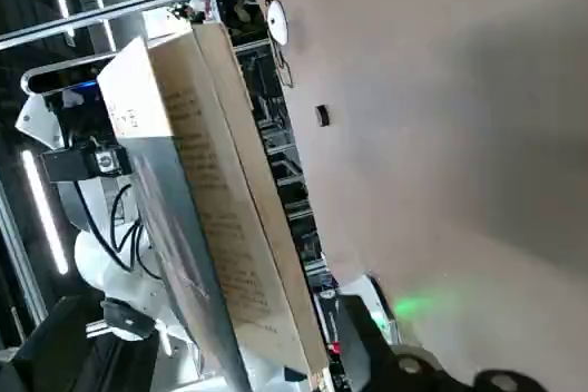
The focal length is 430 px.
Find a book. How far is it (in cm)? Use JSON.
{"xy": [176, 99], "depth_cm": 24.4}
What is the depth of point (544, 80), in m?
0.367
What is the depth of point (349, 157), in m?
1.010
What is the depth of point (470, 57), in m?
0.459
